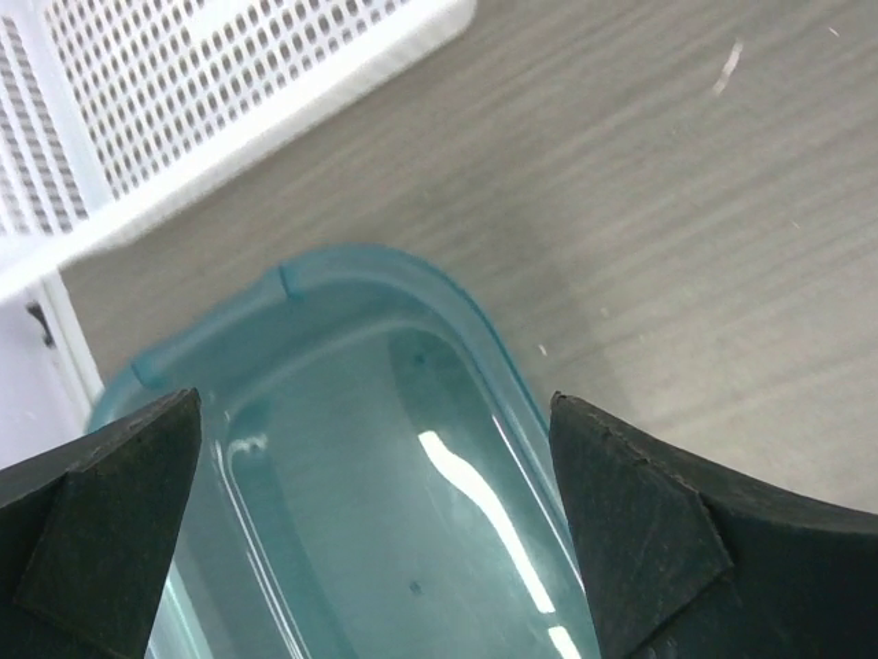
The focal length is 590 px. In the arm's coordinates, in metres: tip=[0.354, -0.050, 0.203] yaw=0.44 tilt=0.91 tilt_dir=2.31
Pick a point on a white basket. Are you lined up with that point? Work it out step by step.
White basket: at (74, 110)
Spot straight below the gripper: (470, 371)
Gap right in the picture ≈ -0.293 m
Gap up in the picture ≈ 0.170 m
Picture right, in the arm's axes = (cos(yaw), sin(yaw)) = (cos(0.44), sin(0.44)) = (0.905, 0.426)
Picture up, in the arm's axes = (-sin(yaw), cos(yaw)) = (-0.426, 0.905)
Move = gap right * picture right + gap up * picture up = -0.293 * (0.905, 0.426) + 0.170 * (-0.426, 0.905) = (-0.338, 0.029) m
Target = tip + move = (0.354, -0.050) + (-0.338, 0.029) = (0.016, -0.021) m
Length of the move = sqrt((-0.338)^2 + 0.029^2) = 0.339 m
Lined up (within 0.02 m)? 0.339 >= 0.02, so no
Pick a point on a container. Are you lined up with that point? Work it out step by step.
Container: at (373, 541)
Spot straight below the gripper: (470, 371)
Gap right in the picture ≈ -0.077 m
Gap up in the picture ≈ -0.111 m
Picture right, in the arm's axes = (cos(yaw), sin(yaw)) = (cos(0.44), sin(0.44)) = (0.905, 0.426)
Picture up, in the arm's axes = (-sin(yaw), cos(yaw)) = (-0.426, 0.905)
Move = gap right * picture right + gap up * picture up = -0.077 * (0.905, 0.426) + (-0.111) * (-0.426, 0.905) = (-0.022, -0.133) m
Target = tip + move = (0.354, -0.050) + (-0.022, -0.133) = (0.332, -0.183) m
Length of the move = sqrt((-0.022)^2 + (-0.133)^2) = 0.135 m
Lined up (within 0.02 m)? 0.135 >= 0.02, so no
